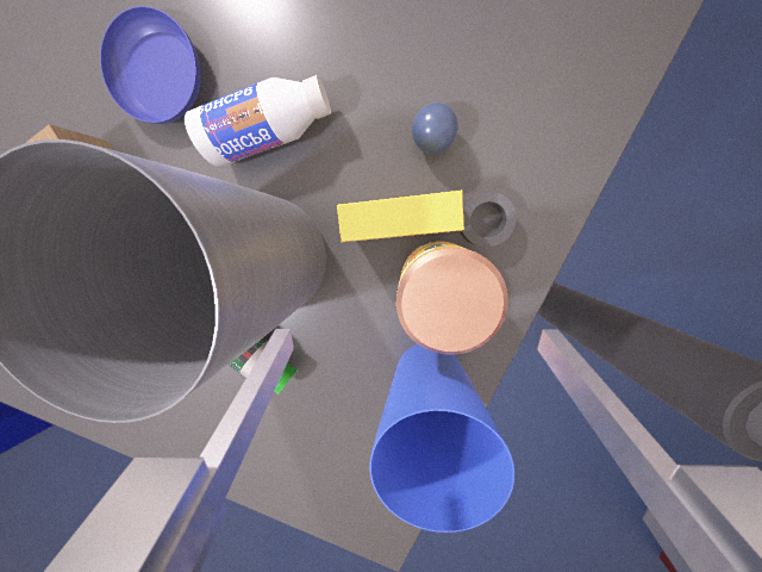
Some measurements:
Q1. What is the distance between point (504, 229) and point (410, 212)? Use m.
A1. 0.097 metres.

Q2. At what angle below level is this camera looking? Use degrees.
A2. 77 deg.

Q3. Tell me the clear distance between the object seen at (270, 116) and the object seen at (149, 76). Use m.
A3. 0.017 metres.

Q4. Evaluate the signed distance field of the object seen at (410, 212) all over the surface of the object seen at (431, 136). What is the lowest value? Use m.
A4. 0.038 metres.

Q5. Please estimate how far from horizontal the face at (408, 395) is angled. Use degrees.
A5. 86 deg.

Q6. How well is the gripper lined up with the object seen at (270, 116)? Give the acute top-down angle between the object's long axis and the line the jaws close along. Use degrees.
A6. 16 deg.

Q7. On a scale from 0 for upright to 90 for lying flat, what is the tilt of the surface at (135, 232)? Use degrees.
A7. 2 deg.

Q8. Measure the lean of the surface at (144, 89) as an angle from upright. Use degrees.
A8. 90 deg.

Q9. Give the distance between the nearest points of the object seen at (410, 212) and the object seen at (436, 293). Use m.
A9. 0.009 metres.

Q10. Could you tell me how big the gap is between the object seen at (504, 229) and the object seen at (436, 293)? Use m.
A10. 0.009 metres.

